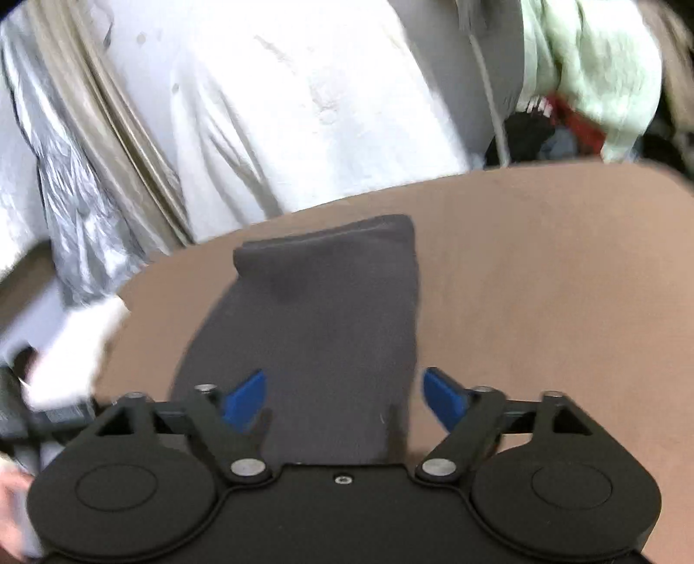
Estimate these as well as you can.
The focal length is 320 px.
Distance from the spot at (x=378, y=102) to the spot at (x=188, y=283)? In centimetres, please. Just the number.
62.6
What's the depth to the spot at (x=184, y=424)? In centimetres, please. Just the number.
7.9
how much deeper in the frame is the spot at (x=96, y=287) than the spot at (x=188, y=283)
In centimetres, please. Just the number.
42.4
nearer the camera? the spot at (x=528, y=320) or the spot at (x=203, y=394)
spot at (x=203, y=394)
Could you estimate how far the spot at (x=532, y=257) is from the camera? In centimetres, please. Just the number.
29.8
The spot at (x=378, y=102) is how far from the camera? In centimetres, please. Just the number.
69.9
